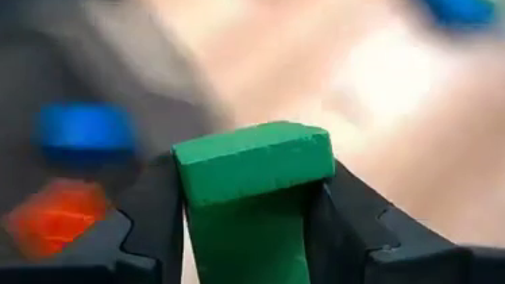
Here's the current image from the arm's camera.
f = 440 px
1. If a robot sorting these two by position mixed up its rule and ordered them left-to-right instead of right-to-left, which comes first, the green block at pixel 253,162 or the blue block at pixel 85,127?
The blue block
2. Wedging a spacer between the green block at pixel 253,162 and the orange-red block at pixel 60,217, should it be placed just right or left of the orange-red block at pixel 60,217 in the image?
Right
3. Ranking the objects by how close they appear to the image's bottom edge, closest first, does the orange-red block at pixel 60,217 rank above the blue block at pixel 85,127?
Yes
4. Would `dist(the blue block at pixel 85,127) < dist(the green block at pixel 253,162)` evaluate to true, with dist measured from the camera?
No
